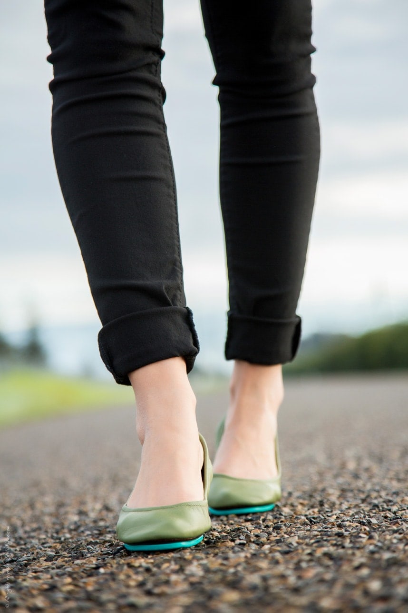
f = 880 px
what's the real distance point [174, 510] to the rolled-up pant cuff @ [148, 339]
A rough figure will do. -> 22 cm
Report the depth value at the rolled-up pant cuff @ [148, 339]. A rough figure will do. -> 112 cm
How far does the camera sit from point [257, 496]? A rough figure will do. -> 136 cm
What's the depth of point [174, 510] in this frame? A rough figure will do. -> 110 cm
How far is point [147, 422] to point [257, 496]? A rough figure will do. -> 30 cm
